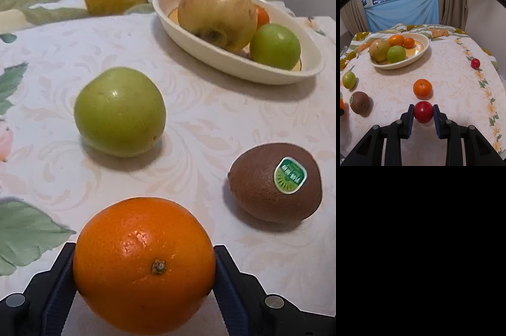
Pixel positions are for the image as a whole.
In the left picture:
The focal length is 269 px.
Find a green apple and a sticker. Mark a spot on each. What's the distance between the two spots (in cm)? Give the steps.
Green apple: at (119, 111), depth ≈ 14.1 cm
Sticker: at (291, 175), depth ≈ 13.5 cm
Offset across the image ≈ 10.2 cm
Depth offset = 14.1 - 13.5 = 0.6 cm
Straight-line distance = √(offset across the image² + depth offset²) = √(10.2² + 0.6²) = 10.2 cm
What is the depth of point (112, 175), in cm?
17.0
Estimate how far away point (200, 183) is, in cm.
17.3
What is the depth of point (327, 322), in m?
0.063
